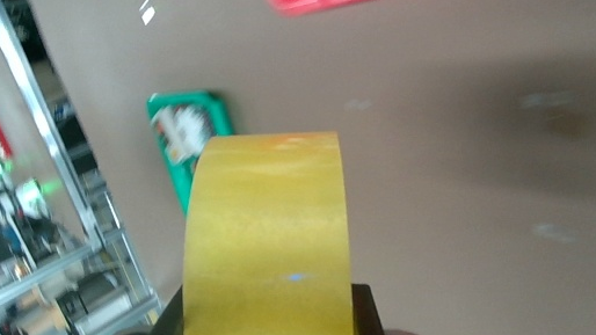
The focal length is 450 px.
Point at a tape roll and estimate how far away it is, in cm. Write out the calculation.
Pixel: (266, 277)
Endpoints: (184, 282), (349, 274)
Apparent size = √((349 − 184)² + (282 − 274)²) = 165 px
Physical size ≈ 4.8 cm
Distance from the camera = focal length × physical size / apparent size = 450 × 4.8 / 165 = 13.1 cm
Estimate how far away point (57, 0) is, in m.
1.123
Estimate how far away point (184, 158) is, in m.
0.832
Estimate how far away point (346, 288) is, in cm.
12.6
